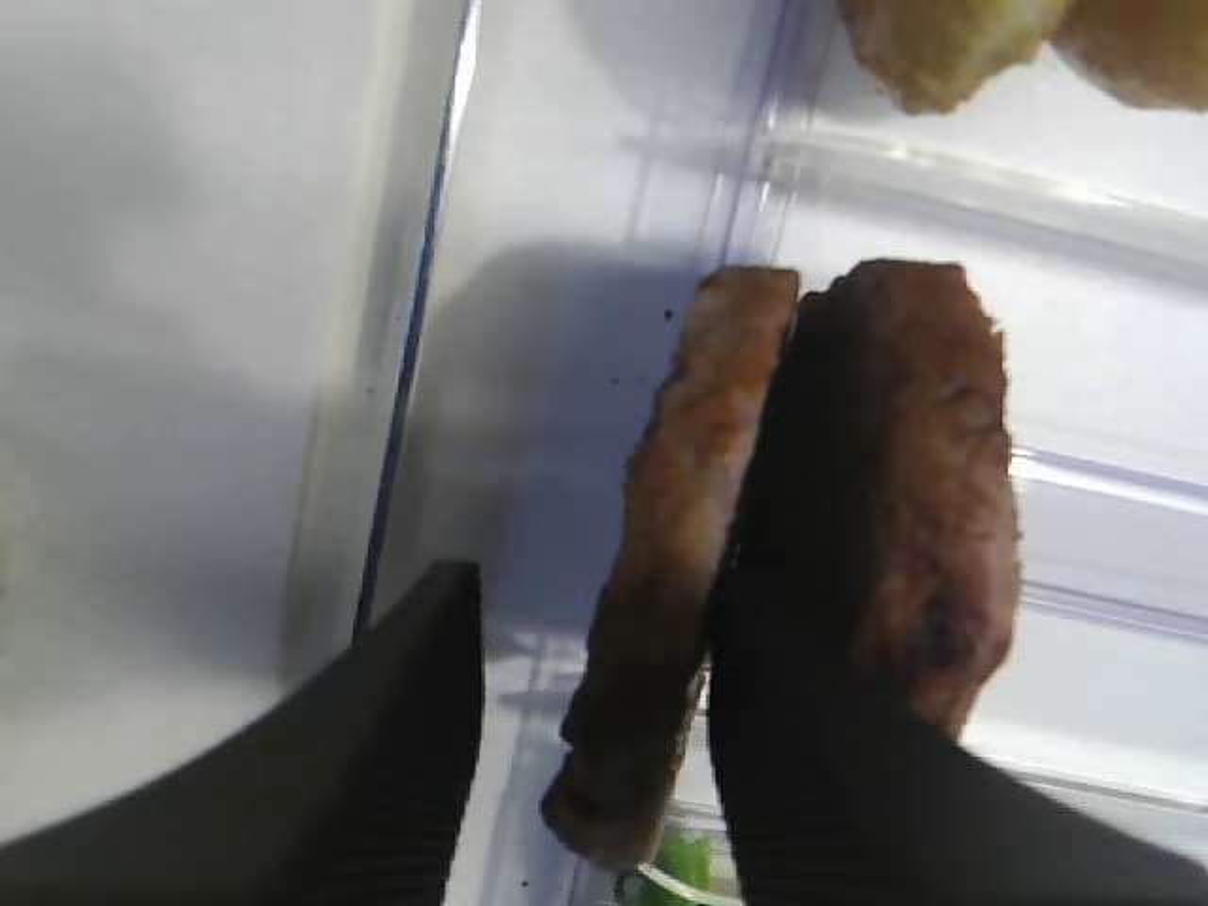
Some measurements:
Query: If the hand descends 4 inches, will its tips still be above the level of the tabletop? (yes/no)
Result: No.
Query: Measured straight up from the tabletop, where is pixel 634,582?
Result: Its height is 3.4 inches.
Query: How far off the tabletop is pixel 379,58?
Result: It's 0.0 inches up.
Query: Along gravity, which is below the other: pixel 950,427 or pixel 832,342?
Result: Pixel 832,342 is lower.
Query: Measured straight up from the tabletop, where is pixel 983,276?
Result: Its height is 0.0 inches.
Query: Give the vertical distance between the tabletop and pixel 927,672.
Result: Its height is 3.8 inches.
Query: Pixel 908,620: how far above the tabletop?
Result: Its height is 3.7 inches.
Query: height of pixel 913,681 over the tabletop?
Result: Its height is 3.8 inches.
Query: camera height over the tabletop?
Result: It's 7.5 inches up.
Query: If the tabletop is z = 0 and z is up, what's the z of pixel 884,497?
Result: Its height is 3.4 inches.
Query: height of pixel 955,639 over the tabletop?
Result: Its height is 3.8 inches.
